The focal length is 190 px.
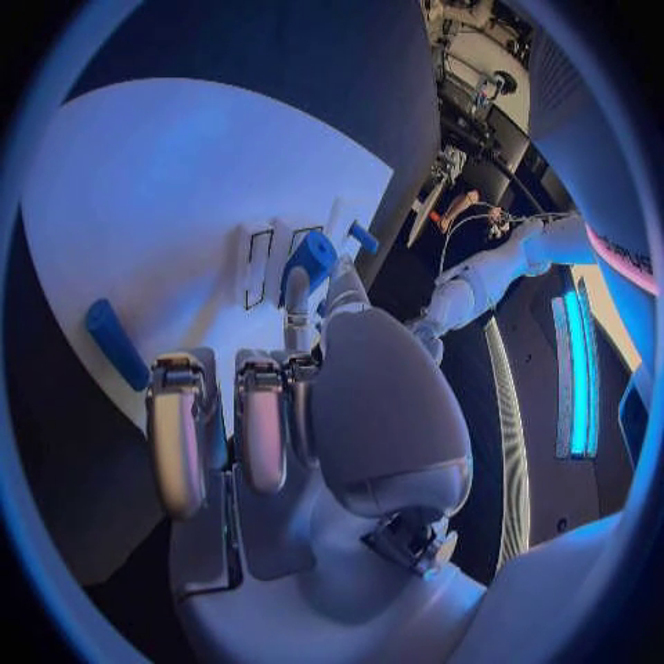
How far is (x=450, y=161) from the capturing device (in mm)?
885

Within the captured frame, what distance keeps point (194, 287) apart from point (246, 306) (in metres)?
0.05

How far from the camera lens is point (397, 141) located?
216mm

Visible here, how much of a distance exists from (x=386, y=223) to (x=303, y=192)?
0.36 metres

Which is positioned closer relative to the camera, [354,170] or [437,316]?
[354,170]

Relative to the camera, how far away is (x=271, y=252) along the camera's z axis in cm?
12.9

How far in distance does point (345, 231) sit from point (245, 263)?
0.16m

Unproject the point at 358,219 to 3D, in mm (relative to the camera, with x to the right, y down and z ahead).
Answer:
(46, -134, 258)

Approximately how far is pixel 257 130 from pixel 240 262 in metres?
0.07

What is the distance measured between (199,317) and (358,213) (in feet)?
0.75

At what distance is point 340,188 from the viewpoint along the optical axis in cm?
17.6

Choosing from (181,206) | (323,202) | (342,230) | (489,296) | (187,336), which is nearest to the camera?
(181,206)

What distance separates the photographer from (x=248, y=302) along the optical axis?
0.14 m

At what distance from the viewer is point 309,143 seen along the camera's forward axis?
0.11 meters

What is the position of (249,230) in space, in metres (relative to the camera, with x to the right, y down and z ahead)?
(-0.049, -0.051, 0.106)

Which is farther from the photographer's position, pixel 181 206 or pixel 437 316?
pixel 437 316

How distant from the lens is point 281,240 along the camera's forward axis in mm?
128

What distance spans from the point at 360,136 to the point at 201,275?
7.04 inches

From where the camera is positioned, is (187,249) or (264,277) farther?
(264,277)

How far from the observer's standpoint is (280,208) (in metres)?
0.13

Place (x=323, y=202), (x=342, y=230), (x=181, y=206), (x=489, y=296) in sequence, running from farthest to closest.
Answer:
(x=489, y=296), (x=342, y=230), (x=323, y=202), (x=181, y=206)

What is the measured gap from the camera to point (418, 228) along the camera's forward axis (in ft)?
4.99

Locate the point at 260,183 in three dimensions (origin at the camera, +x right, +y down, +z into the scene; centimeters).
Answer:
(-4.3, -7.6, 10.1)
